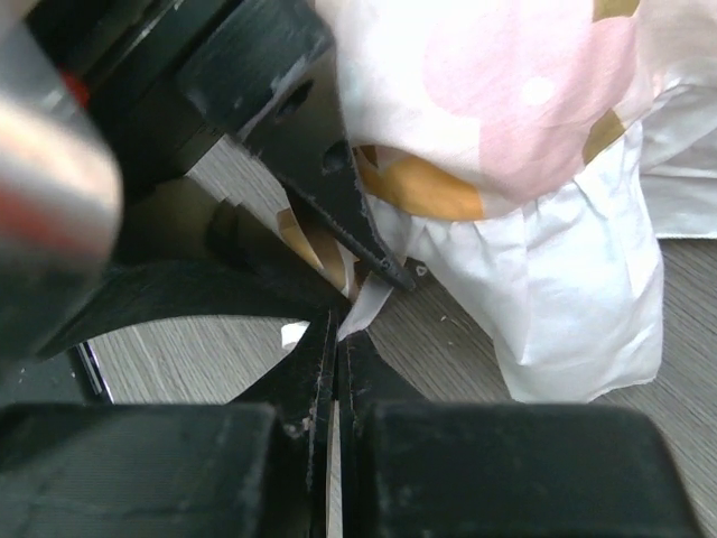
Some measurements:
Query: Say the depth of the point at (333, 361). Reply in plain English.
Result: Seen from the camera, the point at (333, 361) lies at a depth of 4.1 in.
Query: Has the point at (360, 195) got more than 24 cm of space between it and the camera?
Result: no
